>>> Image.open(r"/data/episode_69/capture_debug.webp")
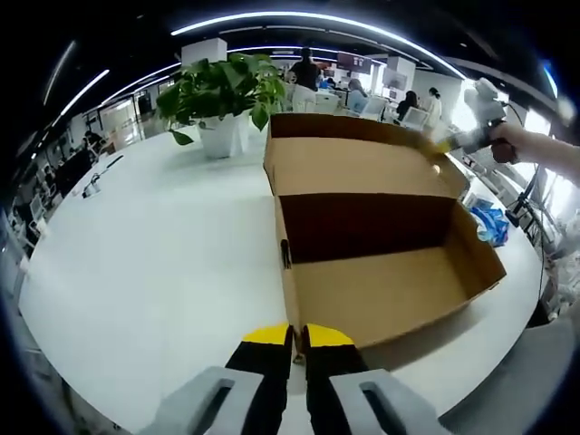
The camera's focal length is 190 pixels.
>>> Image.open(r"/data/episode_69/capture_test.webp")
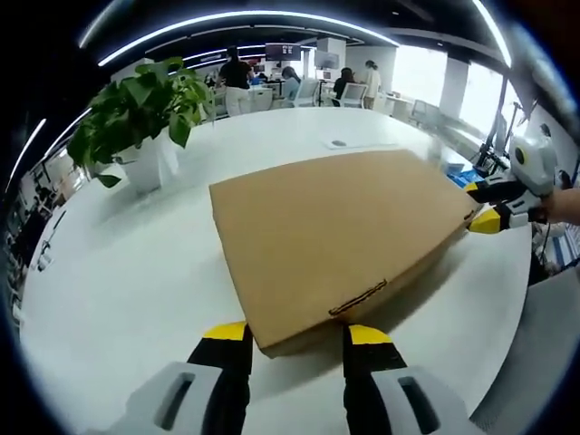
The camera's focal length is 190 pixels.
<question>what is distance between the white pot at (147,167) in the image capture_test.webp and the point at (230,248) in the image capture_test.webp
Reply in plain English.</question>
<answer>A string stretched from the white pot at (147,167) in the image capture_test.webp to the point at (230,248) in the image capture_test.webp would measure 36.5cm.</answer>
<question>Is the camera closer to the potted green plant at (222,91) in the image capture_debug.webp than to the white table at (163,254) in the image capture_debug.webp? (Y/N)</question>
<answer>N</answer>
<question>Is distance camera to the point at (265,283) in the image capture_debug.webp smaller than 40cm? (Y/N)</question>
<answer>Y</answer>
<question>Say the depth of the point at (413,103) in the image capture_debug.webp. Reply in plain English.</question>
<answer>The point at (413,103) in the image capture_debug.webp is at a depth of 199.1cm.</answer>
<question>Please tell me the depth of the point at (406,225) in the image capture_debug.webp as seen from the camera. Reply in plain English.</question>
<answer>Measured from the camera, the point at (406,225) in the image capture_debug.webp is 24.0cm away.</answer>
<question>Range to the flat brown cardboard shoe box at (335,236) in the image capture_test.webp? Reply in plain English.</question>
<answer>The distance from the camera to the flat brown cardboard shoe box at (335,236) in the image capture_test.webp is 12.3cm.</answer>
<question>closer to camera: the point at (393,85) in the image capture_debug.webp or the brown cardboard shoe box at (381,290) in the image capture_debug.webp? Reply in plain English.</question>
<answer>Of the two, the point at (393,85) in the image capture_debug.webp and the brown cardboard shoe box at (381,290) in the image capture_debug.webp, the one nearest the camera is the brown cardboard shoe box at (381,290) in the image capture_debug.webp.</answer>
